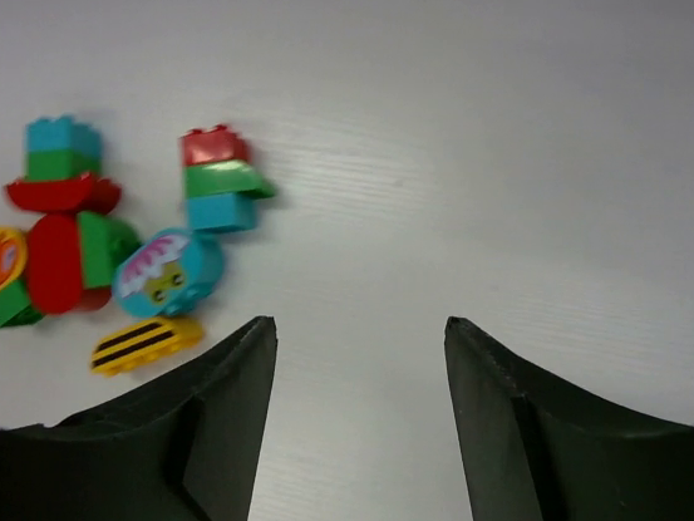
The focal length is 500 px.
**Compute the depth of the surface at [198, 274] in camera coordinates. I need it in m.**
0.297

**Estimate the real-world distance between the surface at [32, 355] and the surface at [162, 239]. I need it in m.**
0.143

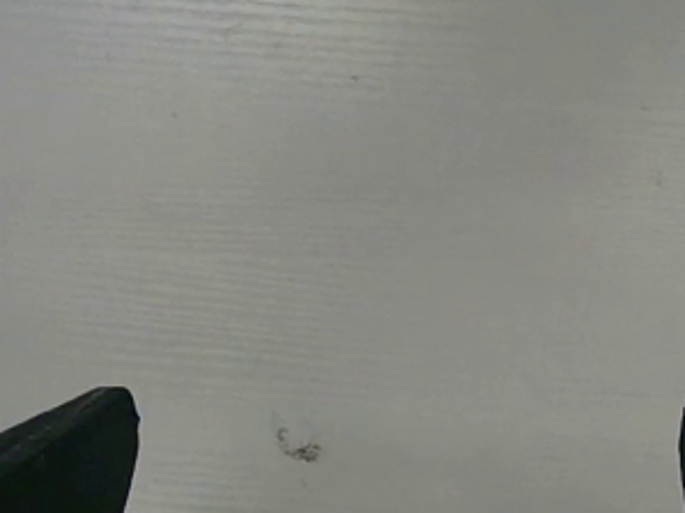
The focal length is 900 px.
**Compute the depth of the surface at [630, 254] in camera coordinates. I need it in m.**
0.312

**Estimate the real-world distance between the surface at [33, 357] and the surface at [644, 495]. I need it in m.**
0.221

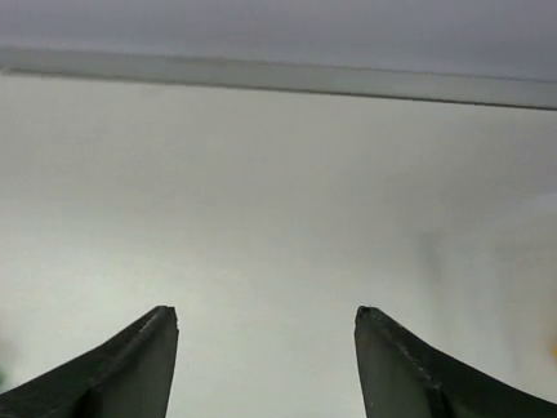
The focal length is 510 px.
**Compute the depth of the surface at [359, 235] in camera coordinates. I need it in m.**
0.342

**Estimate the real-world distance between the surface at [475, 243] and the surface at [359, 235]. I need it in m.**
0.075

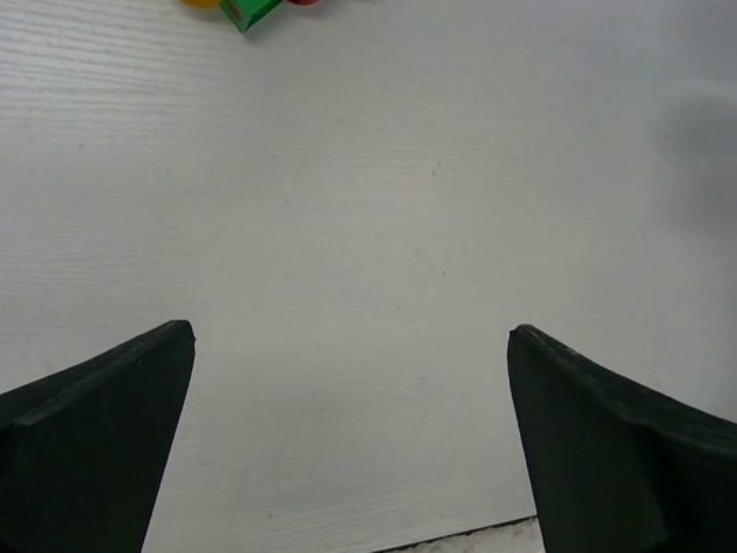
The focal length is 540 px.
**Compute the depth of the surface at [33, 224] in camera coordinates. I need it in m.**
0.276

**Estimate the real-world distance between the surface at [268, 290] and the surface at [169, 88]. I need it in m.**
0.126

